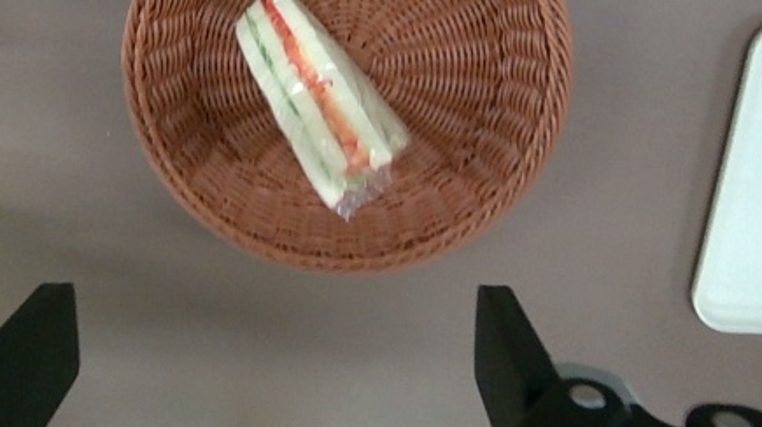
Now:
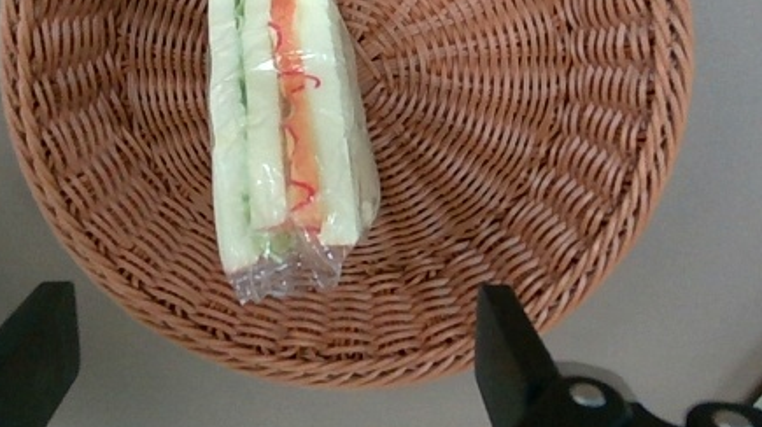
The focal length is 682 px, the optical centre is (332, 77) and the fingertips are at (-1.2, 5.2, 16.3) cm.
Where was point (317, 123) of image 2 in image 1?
[340, 105]
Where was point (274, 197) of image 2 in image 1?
[336, 156]
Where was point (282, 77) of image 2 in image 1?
[311, 89]
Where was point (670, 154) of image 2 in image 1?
[566, 86]
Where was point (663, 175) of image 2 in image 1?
[564, 99]
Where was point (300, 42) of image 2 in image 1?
[310, 64]
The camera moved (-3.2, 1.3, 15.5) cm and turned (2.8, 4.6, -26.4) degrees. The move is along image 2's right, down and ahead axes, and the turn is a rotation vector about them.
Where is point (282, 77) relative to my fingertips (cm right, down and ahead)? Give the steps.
Match in image 1: (311, 89)
Lens distortion: small
With the camera's turn undone = (311, 89) rotated by (-2.8, -4.6, 26.4) degrees = (247, 98)
Disparity in x = 247 − 282 = -35 px
Pixels from centre = 247 − 332 = -85 px
Depth = (focal length × move right − pixels from centre × move ahead) ÷ disparity = (682 × (-3.2) − (-85) × 15.5) ÷ (-35) = (-2182.4 − (-1317.5)) ÷ (-35) = -864.9 ÷ (-35) = 24.7 cm
Right of the camera = (x − centre x) × depth ÷ focal length = (282 − 332) × 24.7 ÷ 682 = -1.8 cm
Down from the camera = (y − centre y) × depth ÷ focal length = (77 − 77) × 24.7 ÷ 682 = 0.0 cm
Offset = (right, down, depth) − fingertips = (-1.8, 0.0, 24.7) − (-1.2, 5.2, 16.3) = (-0.6, -5.2, 8.4) cm
Between the fingers? no
